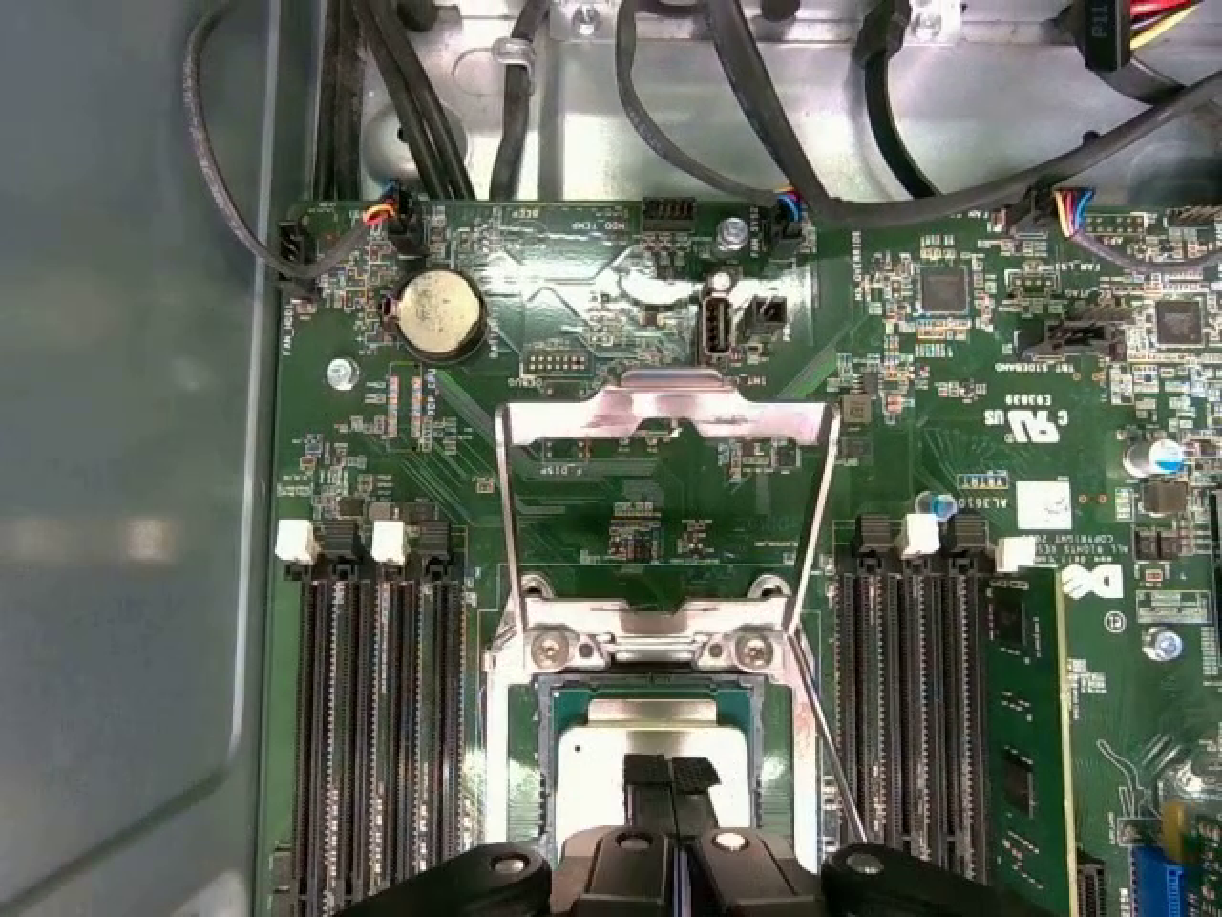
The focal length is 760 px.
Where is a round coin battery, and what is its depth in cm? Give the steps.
Location: (440, 310)
Edges: (407, 275), (473, 353)
Size in pixels = sqrt((473 - 407)**2 + (353 - 275)**2) = 102 px
Physical size ~ 2.4 cm
Distance = focal length * physical size / size in pixels = 760 * 2.4 / 102 = 17.9 cm
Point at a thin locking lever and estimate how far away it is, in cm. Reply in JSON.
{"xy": [825, 738], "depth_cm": 17.3}
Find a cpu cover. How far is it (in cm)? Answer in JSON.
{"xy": [669, 396], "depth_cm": 13.1}
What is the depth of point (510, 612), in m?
0.174
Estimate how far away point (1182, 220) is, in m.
0.186
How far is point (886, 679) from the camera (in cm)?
17.3
